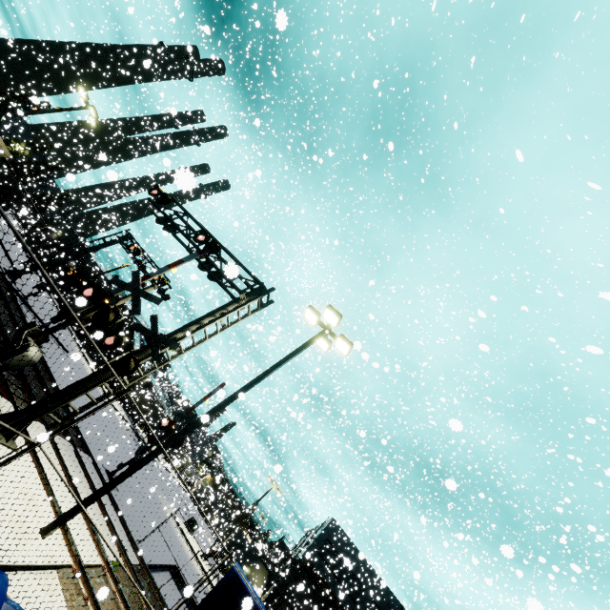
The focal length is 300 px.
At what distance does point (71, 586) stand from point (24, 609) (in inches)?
107

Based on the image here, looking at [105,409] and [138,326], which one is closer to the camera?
[138,326]

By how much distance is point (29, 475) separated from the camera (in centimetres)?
822

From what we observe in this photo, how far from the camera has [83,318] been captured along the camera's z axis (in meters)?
9.05

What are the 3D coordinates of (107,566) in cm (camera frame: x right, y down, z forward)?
(-603, 797, 930)

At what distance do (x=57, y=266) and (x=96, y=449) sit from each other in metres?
49.5

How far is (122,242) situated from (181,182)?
28.1 meters

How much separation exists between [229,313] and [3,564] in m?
7.67

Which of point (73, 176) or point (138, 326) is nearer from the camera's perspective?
point (73, 176)

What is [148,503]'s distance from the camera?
21.8m

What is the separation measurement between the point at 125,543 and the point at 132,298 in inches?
406

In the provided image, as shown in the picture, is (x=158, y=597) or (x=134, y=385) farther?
(x=134, y=385)

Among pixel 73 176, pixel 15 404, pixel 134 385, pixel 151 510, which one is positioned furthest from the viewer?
pixel 134 385

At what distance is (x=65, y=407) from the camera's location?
52.4 ft

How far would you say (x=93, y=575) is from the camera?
28.3 feet

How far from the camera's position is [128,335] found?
5159cm

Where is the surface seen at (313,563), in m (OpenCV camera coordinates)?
(1.05, 33.57, 39.56)

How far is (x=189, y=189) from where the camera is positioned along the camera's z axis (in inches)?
85.3

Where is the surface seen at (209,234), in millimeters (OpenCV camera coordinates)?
(-4326, -3164, 13773)

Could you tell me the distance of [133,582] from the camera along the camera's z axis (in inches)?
236

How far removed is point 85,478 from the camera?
484 inches

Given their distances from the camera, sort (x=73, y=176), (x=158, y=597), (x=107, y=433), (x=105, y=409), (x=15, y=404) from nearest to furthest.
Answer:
(x=73, y=176), (x=15, y=404), (x=158, y=597), (x=107, y=433), (x=105, y=409)

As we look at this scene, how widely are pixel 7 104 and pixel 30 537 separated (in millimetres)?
107118
